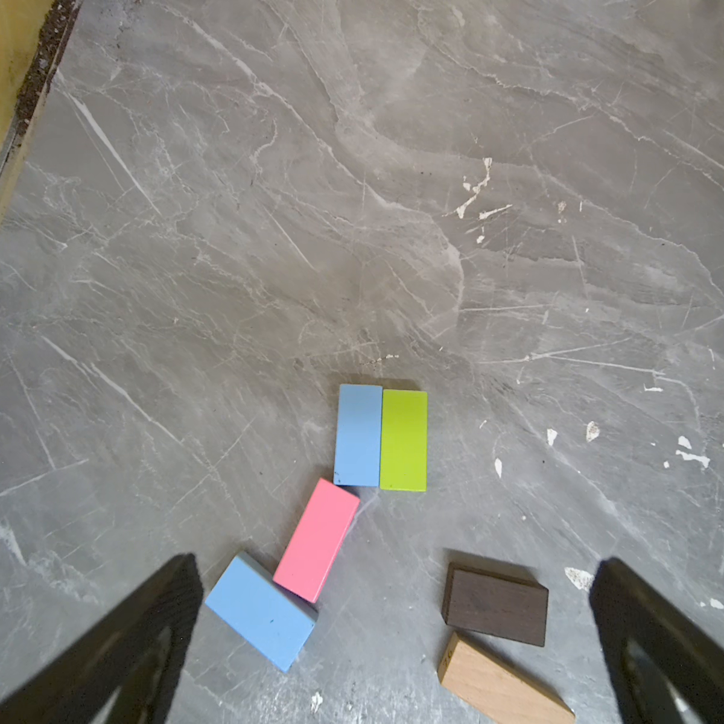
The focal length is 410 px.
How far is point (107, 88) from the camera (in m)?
0.34
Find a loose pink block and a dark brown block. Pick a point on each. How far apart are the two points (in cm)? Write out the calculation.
Loose pink block: at (316, 539), depth ~ 24.5 cm
Dark brown block: at (495, 605), depth ~ 24.1 cm
Difference in the image plane ~ 11.3 cm
Depth difference = 24.5 - 24.1 = 0.4 cm
Total distance = sqrt(difference in the image plane**2 + depth difference**2) = sqrt(11.3**2 + 0.4**2) = 11.3 cm
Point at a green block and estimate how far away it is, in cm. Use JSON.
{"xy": [403, 439], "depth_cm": 26.3}
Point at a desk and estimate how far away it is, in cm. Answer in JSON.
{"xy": [432, 187], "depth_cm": 33.1}
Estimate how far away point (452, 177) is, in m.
0.33
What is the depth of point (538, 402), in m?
0.29
